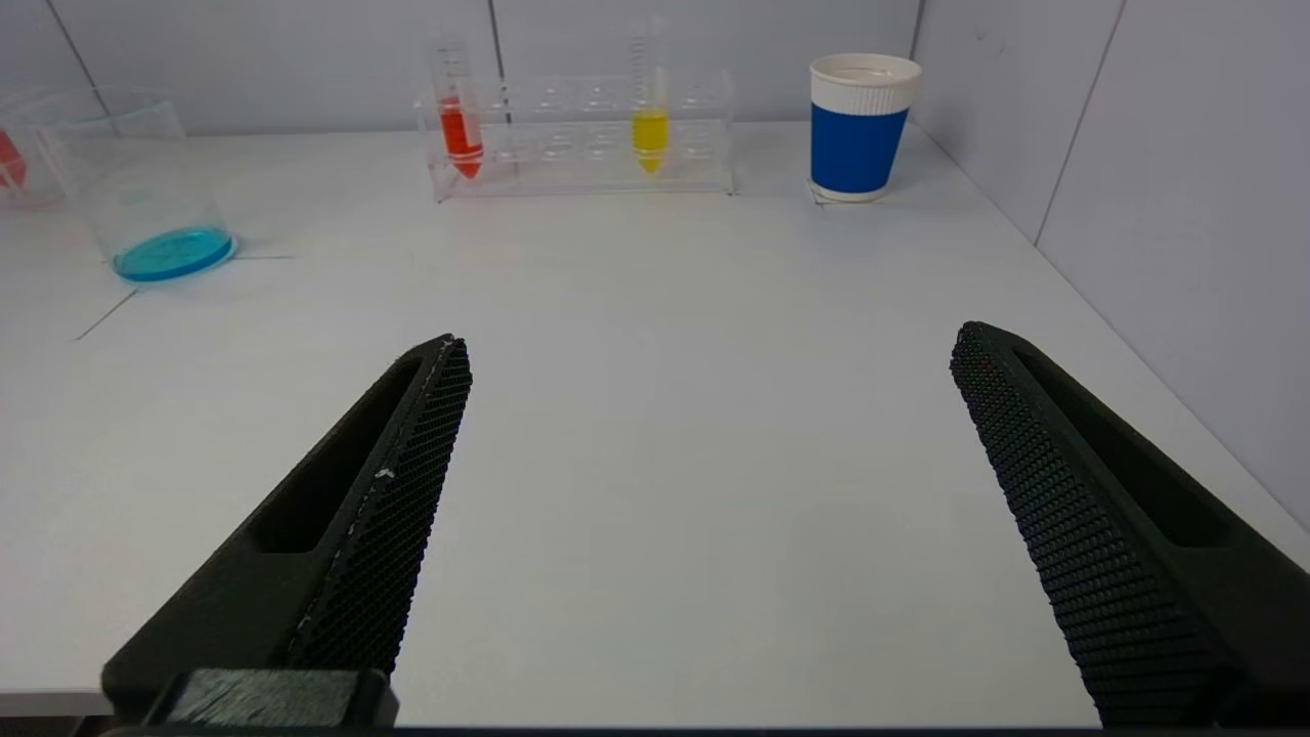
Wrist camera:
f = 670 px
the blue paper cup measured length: 10.8 cm
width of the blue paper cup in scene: 6.3 cm
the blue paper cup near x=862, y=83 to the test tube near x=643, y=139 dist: 16.1 cm
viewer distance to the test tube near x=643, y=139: 50.5 cm
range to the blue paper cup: 44.3 cm
